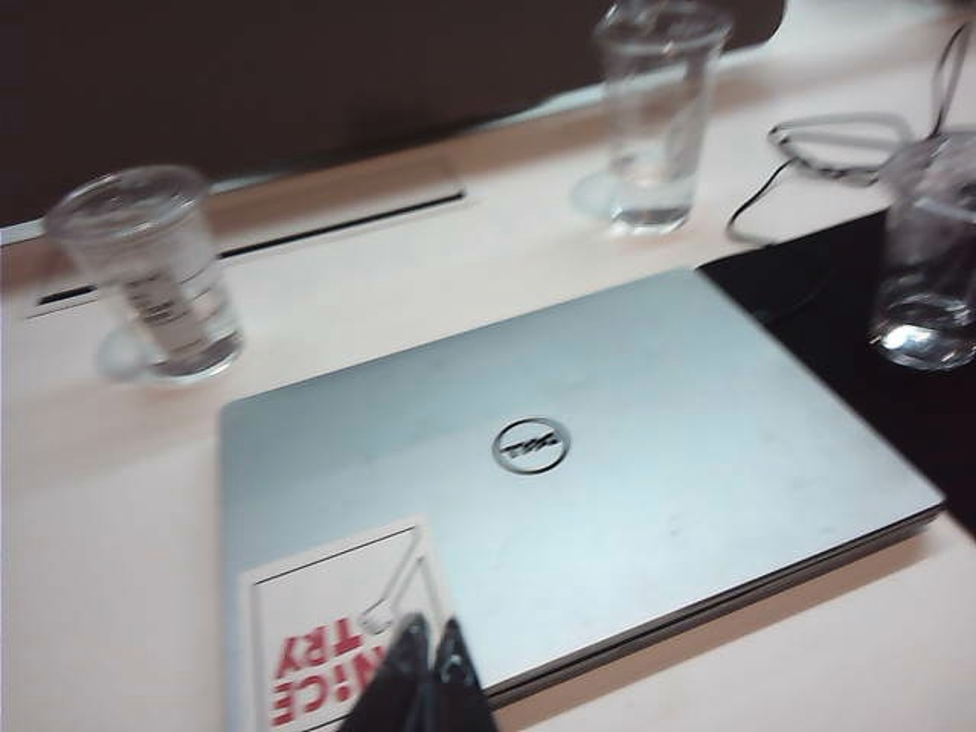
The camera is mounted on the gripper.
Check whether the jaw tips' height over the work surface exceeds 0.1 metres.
yes

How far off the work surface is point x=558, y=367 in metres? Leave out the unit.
0.020

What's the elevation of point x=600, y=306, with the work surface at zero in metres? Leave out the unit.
0.020

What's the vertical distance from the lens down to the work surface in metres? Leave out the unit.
0.293

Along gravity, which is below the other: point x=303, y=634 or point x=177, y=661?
point x=177, y=661

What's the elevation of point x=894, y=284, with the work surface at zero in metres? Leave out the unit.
0.046

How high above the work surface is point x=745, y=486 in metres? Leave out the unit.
0.018

